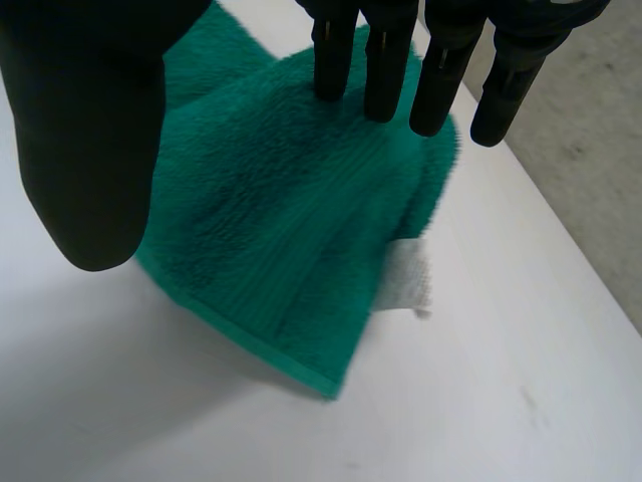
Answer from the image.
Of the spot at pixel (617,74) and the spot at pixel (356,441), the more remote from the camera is the spot at pixel (617,74).
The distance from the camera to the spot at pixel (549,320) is 41.6 cm.
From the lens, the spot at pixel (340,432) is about 21.0 cm away.
